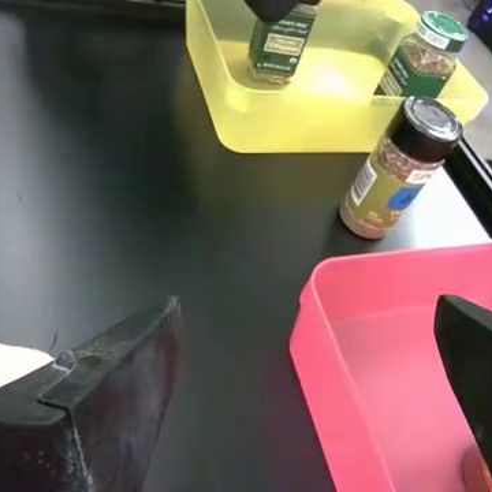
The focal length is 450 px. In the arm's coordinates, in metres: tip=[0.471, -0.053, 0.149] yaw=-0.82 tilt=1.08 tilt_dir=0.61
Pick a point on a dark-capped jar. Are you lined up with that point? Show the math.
Dark-capped jar: pixel (401, 168)
Where the gripper would land if lowered straight down: (218, 469)
Offset right in the picture ≈ 0.094 m
Offset up in the picture ≈ 0.171 m
Picture right, in the arm's axes = (cos(yaw), sin(yaw)) = (cos(-0.82), sin(-0.82)) = (0.682, -0.731)
Picture up, in the arm's axes = (-sin(yaw), cos(yaw)) = (0.731, 0.682)
Move = offset right · picture right + offset up · picture up = 0.094 · (0.682, -0.731) + 0.171 · (0.731, 0.682) = (0.189, 0.048) m
Goal = tip + move = (0.471, -0.053) + (0.189, 0.048) = (0.660, -0.005) m
Length of the move = √(0.189² + 0.048²) = 0.195 m
Lined up (within 0.02 m)? 0.195 ≥ 0.02, so no
